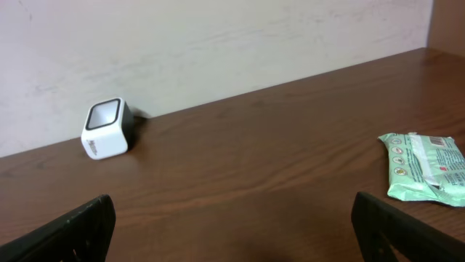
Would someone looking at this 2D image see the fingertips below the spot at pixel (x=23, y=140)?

Yes.

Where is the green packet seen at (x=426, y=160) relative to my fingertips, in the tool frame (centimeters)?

Measured from the fingertips in gripper coordinates, the green packet seen at (x=426, y=160) lies 22.9 centimeters to the right, 7.5 centimeters down and 16.4 centimeters forward.

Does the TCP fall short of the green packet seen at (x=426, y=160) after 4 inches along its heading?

Yes.

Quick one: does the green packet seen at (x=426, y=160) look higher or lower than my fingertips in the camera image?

The green packet seen at (x=426, y=160) is higher in the camera image.

